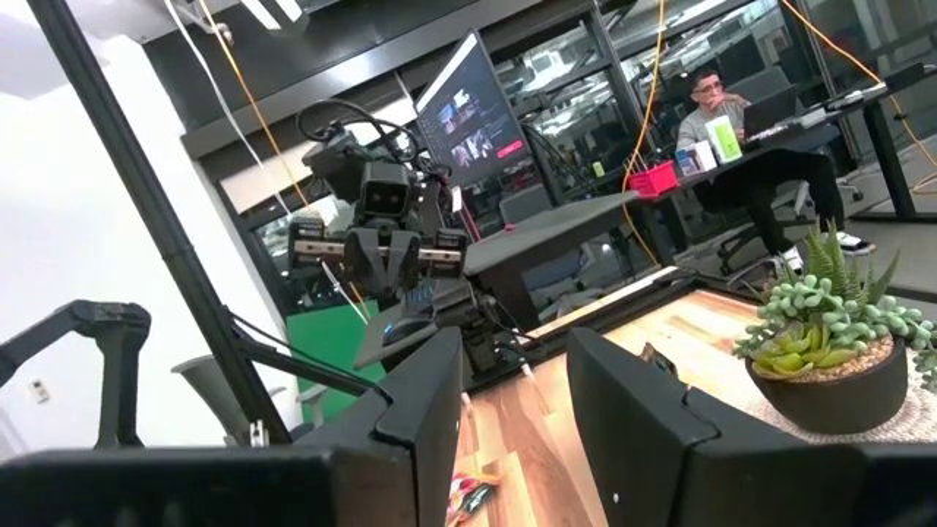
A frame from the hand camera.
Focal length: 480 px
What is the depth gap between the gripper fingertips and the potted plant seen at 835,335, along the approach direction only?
Approximately 0.200m.
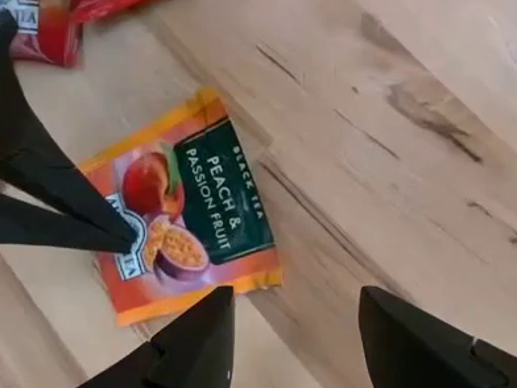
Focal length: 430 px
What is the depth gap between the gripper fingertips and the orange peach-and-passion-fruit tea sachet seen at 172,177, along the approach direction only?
Approximately 0.048m.
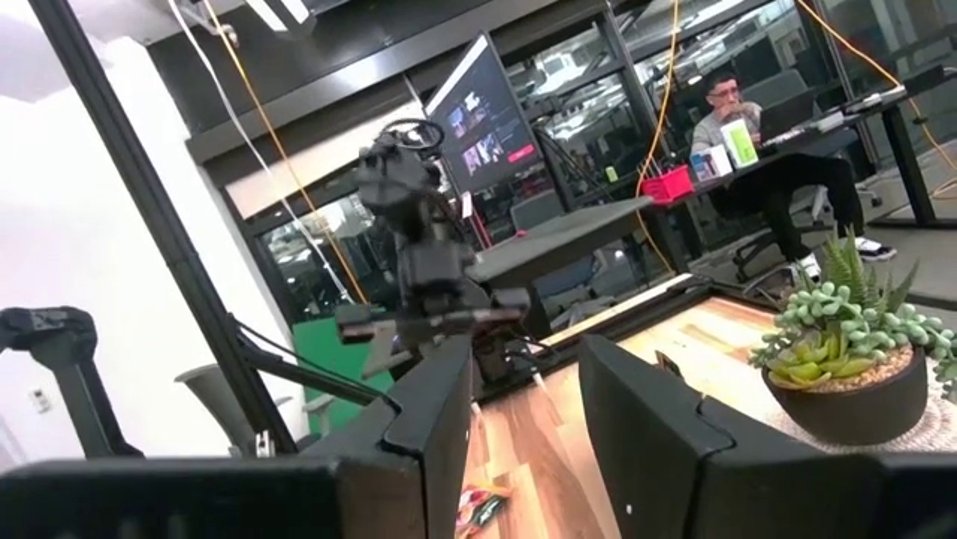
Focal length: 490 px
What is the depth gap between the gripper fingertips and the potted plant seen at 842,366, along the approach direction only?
Approximately 0.190m.
